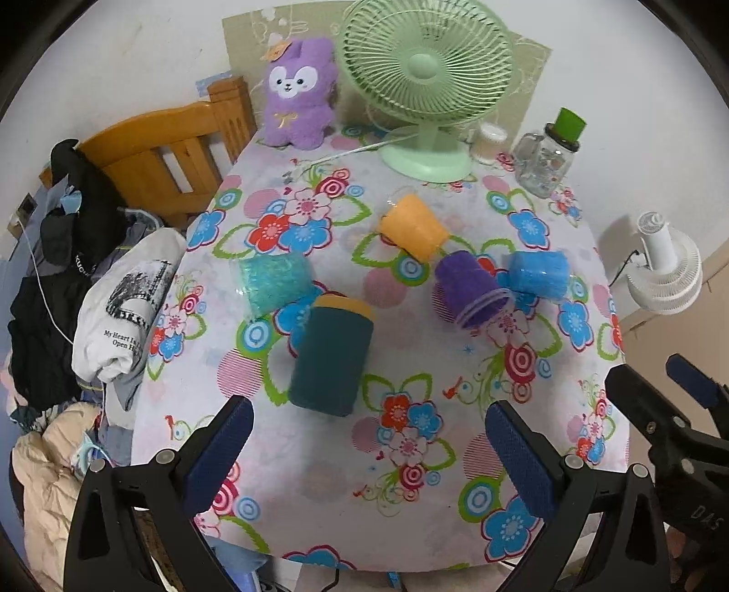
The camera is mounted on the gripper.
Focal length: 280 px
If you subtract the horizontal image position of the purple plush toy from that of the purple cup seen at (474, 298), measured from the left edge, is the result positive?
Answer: yes
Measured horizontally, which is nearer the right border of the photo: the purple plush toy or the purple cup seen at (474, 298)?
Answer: the purple cup
